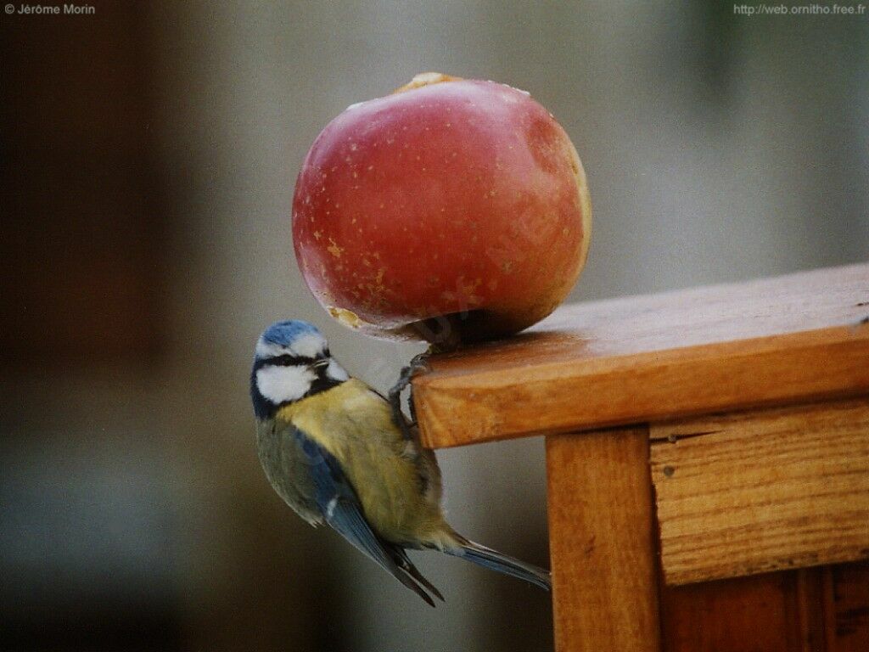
Grasp planning: width of the bird? Use centimeters. Reply in plain English.
Answer: I'd say 4.3cm.
To pick up the red apple, how wide is it across? Use centimeters. Reply in plain English.
Answer: Looks like 7.5cm.
For the log: distance between the red apple @ x=441, y=211 and the bird @ x=355, y=461? Use centimeters. Reply in plain English.
Answer: roughly 10.2cm
Range to the bird? Use centimeters. Reply in plain English.
Answer: Around 39.2cm.
From this vantage point, how far off is the red apple? Use centimeters. Reply in plain English.
Answer: Its depth is about 32.1cm.
